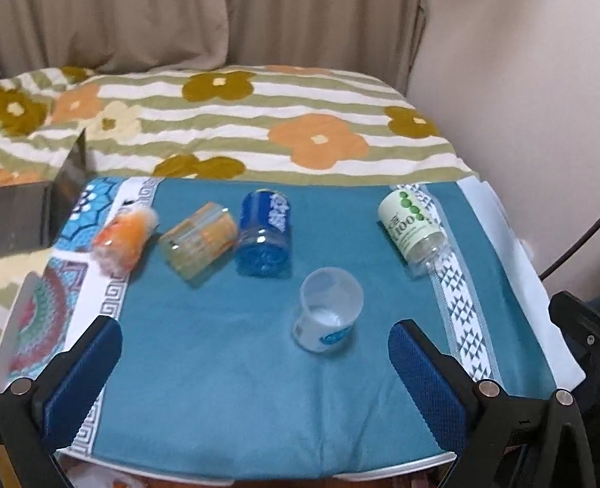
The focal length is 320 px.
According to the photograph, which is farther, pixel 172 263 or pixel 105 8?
pixel 105 8

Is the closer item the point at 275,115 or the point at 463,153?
the point at 275,115

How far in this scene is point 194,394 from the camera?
0.278 m

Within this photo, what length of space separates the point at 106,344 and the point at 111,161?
849 mm

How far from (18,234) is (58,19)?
109.9 cm

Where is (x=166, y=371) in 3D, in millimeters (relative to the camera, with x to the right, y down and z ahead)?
(-133, 133, 287)

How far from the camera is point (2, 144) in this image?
658 millimetres

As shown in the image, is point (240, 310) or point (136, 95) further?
point (136, 95)

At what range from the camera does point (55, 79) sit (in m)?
0.965

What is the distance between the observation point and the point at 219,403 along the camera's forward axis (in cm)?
27.7

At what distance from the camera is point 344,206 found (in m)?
0.473

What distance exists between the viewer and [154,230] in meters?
0.396

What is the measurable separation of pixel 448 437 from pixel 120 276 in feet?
1.216

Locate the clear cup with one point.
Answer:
(327, 310)

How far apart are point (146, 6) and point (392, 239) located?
134.2cm

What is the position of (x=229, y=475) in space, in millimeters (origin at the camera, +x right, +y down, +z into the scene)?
(-56, 215, 230)

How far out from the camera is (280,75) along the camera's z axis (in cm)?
110.8

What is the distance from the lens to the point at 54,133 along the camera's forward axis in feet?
2.602
